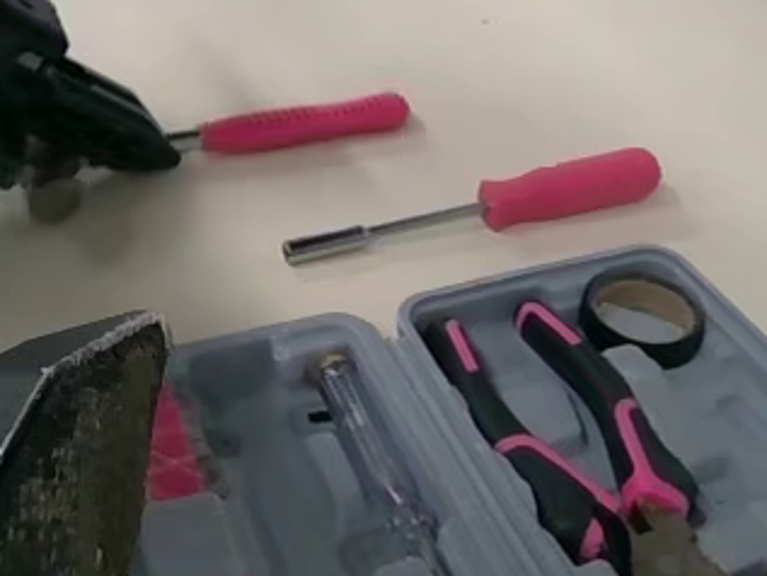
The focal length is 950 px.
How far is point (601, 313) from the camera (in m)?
0.332
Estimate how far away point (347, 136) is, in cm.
44.1
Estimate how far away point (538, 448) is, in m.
0.276
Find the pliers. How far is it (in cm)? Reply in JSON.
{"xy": [635, 526], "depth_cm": 26.1}
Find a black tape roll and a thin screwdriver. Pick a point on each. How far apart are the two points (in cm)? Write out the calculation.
Black tape roll: pixel (625, 289), depth ≈ 34.0 cm
Thin screwdriver: pixel (620, 175), depth ≈ 39.7 cm
Difference across the image ≈ 4.8 cm
Depth difference = 39.7 − 34.0 = 5.7 cm
Total distance = √(difference across the image² + depth difference²) = √(4.8² + 5.7²) = 7.5 cm
